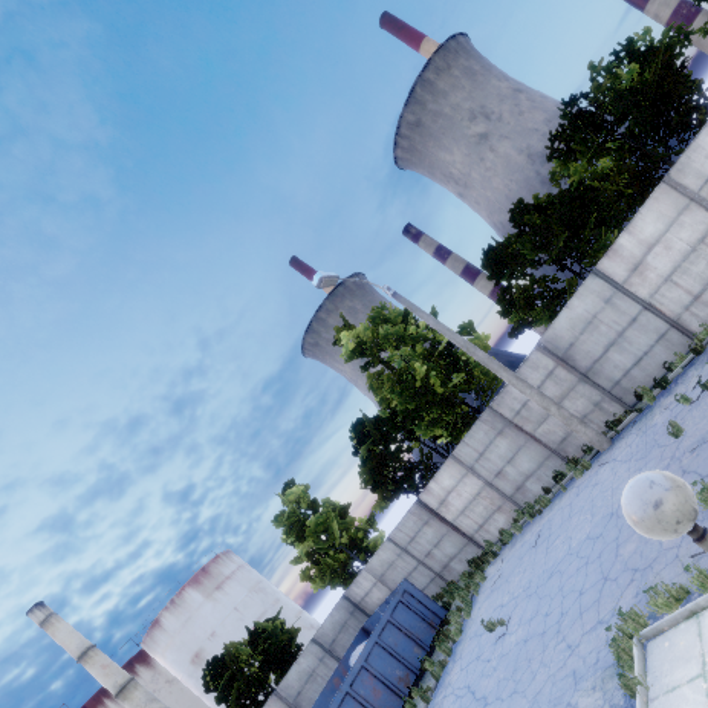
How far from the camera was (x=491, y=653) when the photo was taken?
11752 mm

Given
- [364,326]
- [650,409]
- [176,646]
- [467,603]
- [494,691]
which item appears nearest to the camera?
[494,691]

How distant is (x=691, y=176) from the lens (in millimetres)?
12508

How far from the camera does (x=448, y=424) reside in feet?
65.7

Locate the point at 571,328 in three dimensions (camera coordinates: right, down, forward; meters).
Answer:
(7.01, -0.80, 15.17)

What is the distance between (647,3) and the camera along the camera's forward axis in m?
76.7

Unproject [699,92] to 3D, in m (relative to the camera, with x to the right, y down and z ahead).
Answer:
(11.12, -8.32, 15.42)

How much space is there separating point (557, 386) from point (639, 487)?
14.8m

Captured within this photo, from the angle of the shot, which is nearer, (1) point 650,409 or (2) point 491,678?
(2) point 491,678

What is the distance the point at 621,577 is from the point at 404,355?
13050 mm

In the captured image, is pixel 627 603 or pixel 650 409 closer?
pixel 627 603

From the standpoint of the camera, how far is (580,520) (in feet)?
40.8

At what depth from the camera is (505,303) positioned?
17345 mm

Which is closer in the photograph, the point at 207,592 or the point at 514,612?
the point at 514,612

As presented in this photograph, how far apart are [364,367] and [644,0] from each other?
8987 cm

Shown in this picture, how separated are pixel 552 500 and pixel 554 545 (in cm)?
331

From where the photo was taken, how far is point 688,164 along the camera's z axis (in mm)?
12481

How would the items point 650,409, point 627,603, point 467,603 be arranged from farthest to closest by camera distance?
point 467,603 > point 650,409 > point 627,603

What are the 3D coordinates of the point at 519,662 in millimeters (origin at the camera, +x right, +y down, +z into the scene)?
(3703, 6933, 9978)

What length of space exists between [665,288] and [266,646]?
24.3 metres

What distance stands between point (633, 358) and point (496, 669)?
9875 mm

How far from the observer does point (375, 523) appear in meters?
27.2

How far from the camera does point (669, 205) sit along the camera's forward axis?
1295cm
